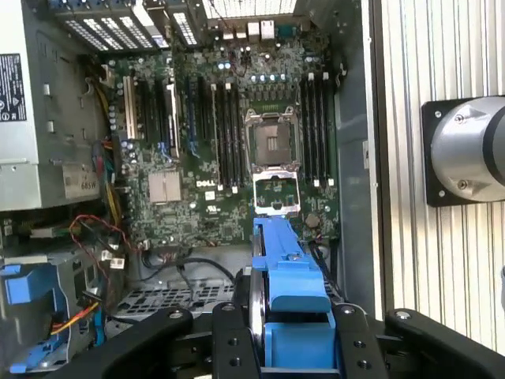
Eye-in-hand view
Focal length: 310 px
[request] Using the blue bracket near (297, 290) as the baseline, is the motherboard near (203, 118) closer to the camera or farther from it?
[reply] farther
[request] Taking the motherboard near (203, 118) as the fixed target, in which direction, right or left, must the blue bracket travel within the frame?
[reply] left
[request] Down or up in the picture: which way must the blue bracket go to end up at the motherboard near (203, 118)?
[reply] up
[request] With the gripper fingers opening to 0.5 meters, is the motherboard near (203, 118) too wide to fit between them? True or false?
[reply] false
